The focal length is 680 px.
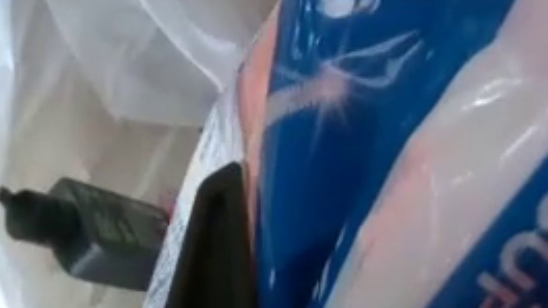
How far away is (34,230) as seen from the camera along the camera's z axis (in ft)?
1.253

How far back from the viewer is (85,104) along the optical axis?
515 mm

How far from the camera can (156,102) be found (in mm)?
511

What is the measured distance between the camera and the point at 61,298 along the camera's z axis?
446mm

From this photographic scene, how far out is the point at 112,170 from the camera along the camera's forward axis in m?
0.537

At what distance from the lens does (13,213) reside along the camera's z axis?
38.1cm

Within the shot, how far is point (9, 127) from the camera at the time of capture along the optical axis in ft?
1.409

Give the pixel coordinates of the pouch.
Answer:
(513, 234)

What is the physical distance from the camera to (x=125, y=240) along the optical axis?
416 millimetres
